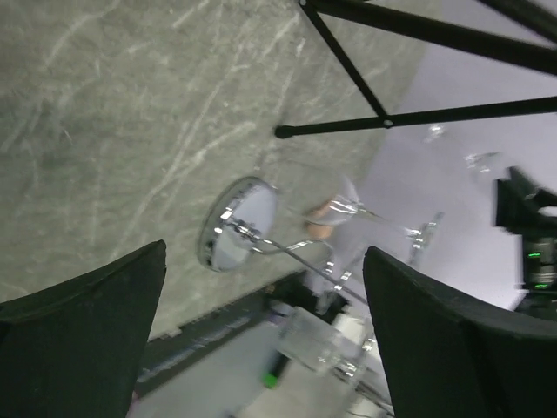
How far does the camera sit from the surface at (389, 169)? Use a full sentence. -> From the viewpoint of this photo, the surface at (389, 169) is 99.3 centimetres away.
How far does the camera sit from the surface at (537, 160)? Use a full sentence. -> From the viewpoint of this photo, the surface at (537, 160) is 83.2 centimetres away.
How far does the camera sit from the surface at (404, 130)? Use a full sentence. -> From the viewpoint of this photo, the surface at (404, 130) is 96.6 centimetres away.
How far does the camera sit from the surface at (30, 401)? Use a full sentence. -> From the viewpoint of this photo, the surface at (30, 401) is 7.2 centimetres away.
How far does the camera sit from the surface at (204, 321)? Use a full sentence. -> From the viewpoint of this photo, the surface at (204, 321) is 56.0 centimetres away.
